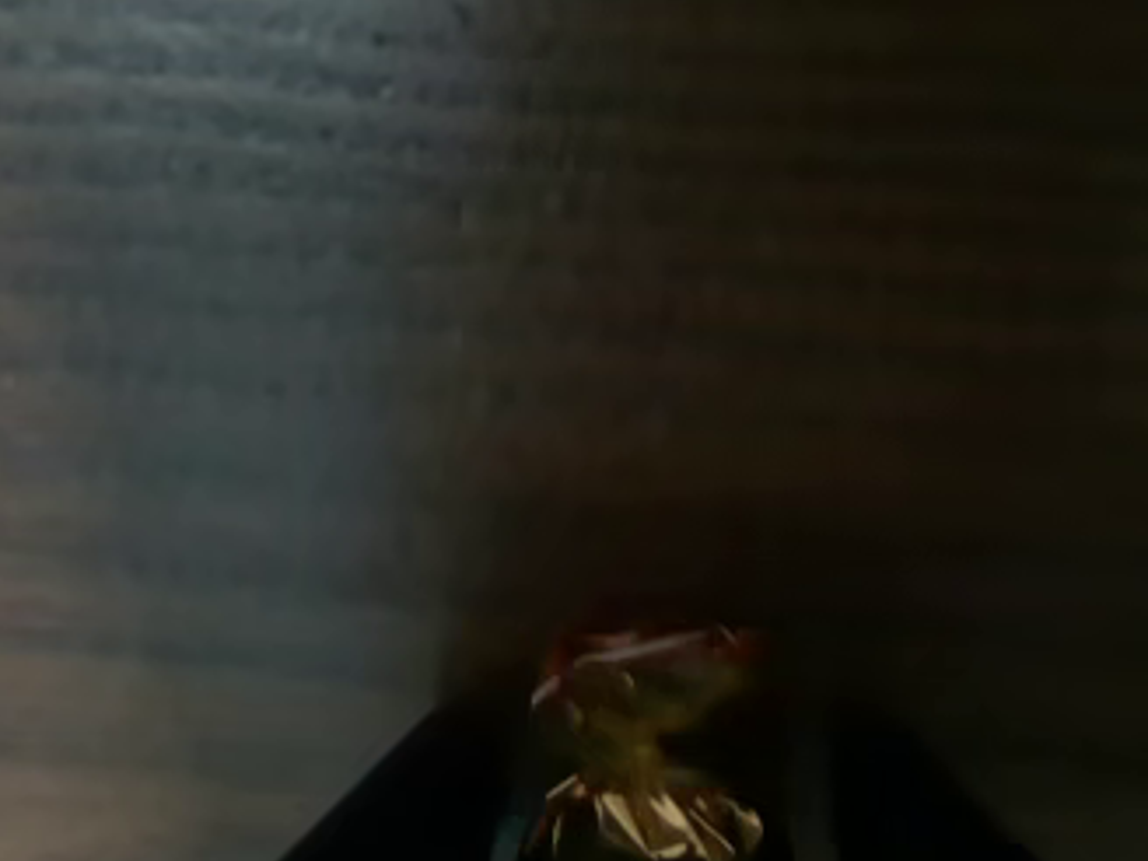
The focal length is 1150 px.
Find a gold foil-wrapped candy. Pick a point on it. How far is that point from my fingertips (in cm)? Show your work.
Where the fingertips would meet: at (683, 717), depth ≈ 9.9 cm
Gold foil-wrapped candy: at (659, 859), depth ≈ 7.6 cm
Ahead = object depth - fingertip depth = 7.6 - 9.9 = -2.3 cm
Right of the fingertips ≈ -0.2 cm
Down from the fingertips ≈ 0.2 cm
Straight-line distance = sqrt(ahead^2 + right^2 + down^2) = sqrt((-2.3)^2 + (-0.2)^2 + 0.2^2) = 2.3 cm
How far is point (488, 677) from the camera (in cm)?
8.9
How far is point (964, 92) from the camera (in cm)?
7.1
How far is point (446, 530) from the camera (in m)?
0.084
